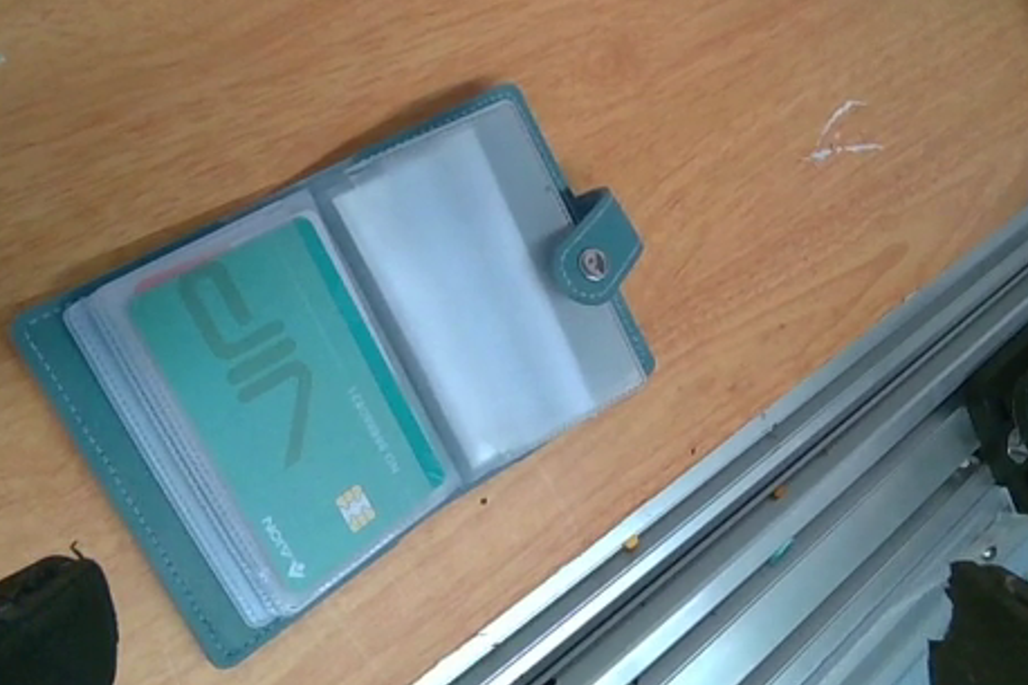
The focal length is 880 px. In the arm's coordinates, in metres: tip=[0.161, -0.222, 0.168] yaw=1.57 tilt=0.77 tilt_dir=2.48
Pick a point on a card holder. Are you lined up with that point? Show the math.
Card holder: pixel (277, 389)
Spot straight below the gripper: (226, 495)
Error right in the picture ≈ 0.012 m
Error up in the picture ≈ 0.027 m
Picture right, in the arm's axes = (cos(yaw), sin(yaw)) = (cos(1.57), sin(1.57)) = (0.001, 1.000)
Picture up, in the arm's axes = (-sin(yaw), cos(yaw)) = (-1.000, 0.001)
Move = error right × picture right + error up × picture up = 0.012 × (0.001, 1.000) + 0.027 × (-1.000, 0.001) = (-0.027, 0.012) m
Goal = tip + move = (0.161, -0.222) + (-0.027, 0.012) = (0.134, -0.210) m
Distance to move = √((-0.027)² + 0.012²) = 0.030 m
Lined up (within 0.02 m)? 0.030 ≥ 0.02, so no
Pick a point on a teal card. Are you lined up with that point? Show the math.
Teal card: pixel (261, 344)
Spot straight below the gripper: (226, 495)
Error right in the picture ≈ 0.007 m
Error up in the picture ≈ 0.038 m
Picture right, in the arm's axes = (cos(yaw), sin(yaw)) = (cos(1.57), sin(1.57)) = (0.001, 1.000)
Picture up, in the arm's axes = (-sin(yaw), cos(yaw)) = (-1.000, 0.001)
Move = error right × picture right + error up × picture up = 0.007 × (0.001, 1.000) + 0.038 × (-1.000, 0.001) = (-0.038, 0.007) m
Goal = tip + move = (0.161, -0.222) + (-0.038, 0.007) = (0.123, -0.215) m
Distance to move = √((-0.038)² + 0.007²) = 0.039 m
Lined up (within 0.02 m)? 0.039 ≥ 0.02, so no
